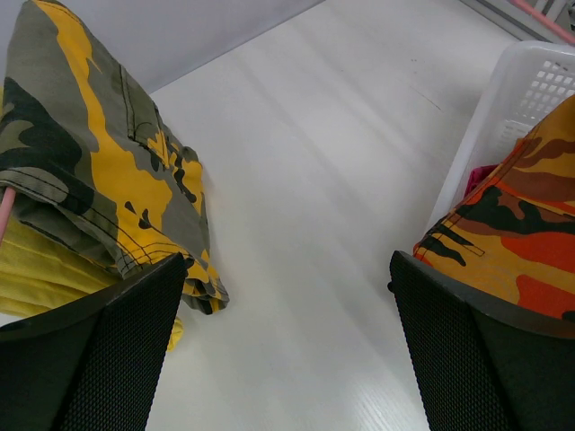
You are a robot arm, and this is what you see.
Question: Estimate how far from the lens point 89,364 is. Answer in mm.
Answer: about 78 millimeters

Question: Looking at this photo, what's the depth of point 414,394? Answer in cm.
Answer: about 37.9 centimeters

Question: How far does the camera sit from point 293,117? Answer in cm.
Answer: about 56.3 centimeters

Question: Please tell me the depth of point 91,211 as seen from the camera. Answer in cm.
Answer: about 21.0 centimeters

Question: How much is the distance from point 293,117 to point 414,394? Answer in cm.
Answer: about 42.0 centimeters

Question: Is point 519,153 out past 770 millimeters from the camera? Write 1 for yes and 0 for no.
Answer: 0

